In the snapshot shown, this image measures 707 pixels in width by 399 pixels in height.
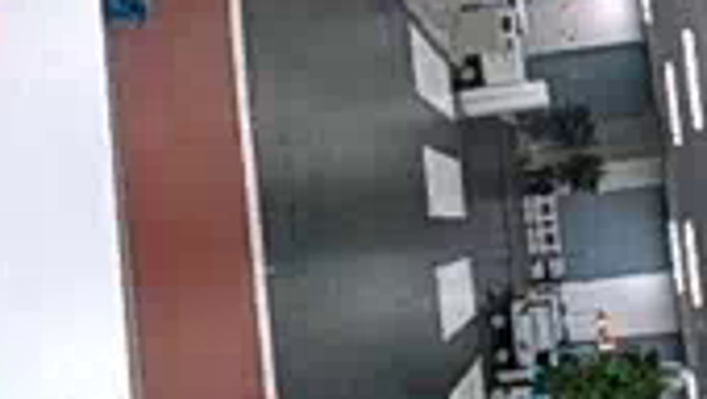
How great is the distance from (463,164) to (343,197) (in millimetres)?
4441

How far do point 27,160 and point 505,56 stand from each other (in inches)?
354.47

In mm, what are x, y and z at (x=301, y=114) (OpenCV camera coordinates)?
(-215, -381, 4074)

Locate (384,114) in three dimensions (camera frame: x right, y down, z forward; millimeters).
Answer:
(216, -541, 5721)

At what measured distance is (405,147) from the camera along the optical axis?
20.296ft

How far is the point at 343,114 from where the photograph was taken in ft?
15.592

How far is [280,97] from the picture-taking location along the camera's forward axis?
12.497 feet

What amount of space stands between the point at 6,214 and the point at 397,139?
18.201 ft

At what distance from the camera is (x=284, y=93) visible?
153.44 inches

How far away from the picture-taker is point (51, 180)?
0.550 m

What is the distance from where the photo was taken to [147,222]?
2610 mm

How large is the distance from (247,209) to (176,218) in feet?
1.851

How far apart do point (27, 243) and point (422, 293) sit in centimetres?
567.0

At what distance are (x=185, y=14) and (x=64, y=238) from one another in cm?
250.7

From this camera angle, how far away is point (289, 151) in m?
3.844

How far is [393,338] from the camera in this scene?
5185 millimetres

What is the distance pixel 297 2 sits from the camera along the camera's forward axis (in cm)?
417.5

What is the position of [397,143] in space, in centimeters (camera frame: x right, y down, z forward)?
(30.8, -37.4, 599.3)
